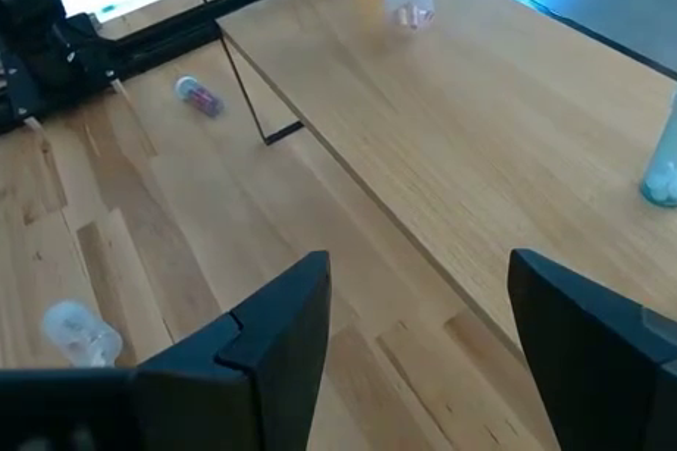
In this image, is the bottle seen at (87, 340) less than 26 inches from the tips of the fingers?
Yes.

